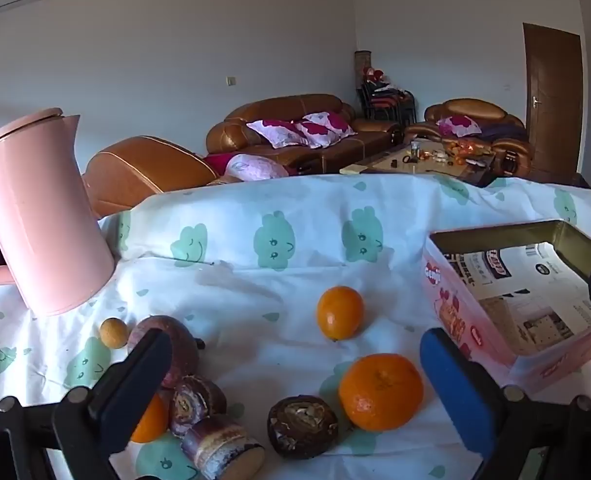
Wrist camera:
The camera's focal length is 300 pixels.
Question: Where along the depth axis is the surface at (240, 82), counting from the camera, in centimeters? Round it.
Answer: Depth: 262 cm.

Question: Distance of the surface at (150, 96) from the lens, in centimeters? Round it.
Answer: It's about 199 cm away.

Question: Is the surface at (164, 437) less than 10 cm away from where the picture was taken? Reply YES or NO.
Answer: NO.

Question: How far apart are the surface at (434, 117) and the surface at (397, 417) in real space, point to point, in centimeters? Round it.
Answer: Around 406 cm, point to point.

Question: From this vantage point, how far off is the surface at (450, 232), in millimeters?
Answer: It's roughly 249 mm from the lens.

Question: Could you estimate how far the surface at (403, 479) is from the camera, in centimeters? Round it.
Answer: 11 cm.

